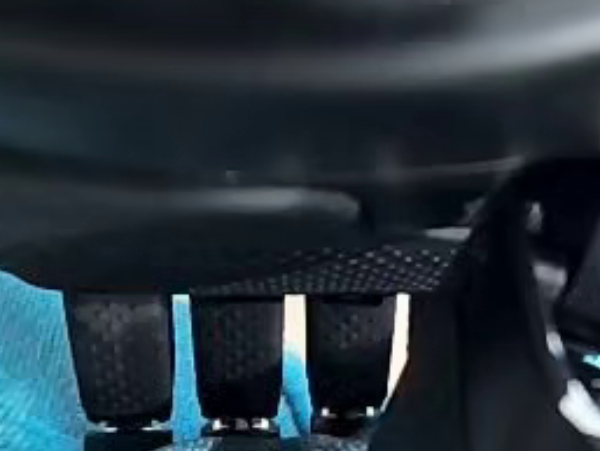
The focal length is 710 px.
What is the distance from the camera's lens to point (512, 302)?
6.0 centimetres

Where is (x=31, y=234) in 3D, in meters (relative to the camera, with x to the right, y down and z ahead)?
(-0.026, 0.001, 0.071)

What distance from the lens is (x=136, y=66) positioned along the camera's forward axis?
53 millimetres

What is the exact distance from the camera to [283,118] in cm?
5.5

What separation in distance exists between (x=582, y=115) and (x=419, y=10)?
15 mm

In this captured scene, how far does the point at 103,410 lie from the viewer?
0.370 feet

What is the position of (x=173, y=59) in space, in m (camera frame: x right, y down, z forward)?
(-0.009, -0.011, 0.052)

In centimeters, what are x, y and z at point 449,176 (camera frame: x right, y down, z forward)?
(1.3, -0.4, 6.0)

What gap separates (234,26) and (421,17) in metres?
0.01

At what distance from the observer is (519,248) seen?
0.06 m

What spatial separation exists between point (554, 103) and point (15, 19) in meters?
0.04

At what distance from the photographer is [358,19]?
0.05 m

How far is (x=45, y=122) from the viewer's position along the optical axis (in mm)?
57

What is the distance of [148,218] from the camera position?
6.7cm

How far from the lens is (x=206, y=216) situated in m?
0.07
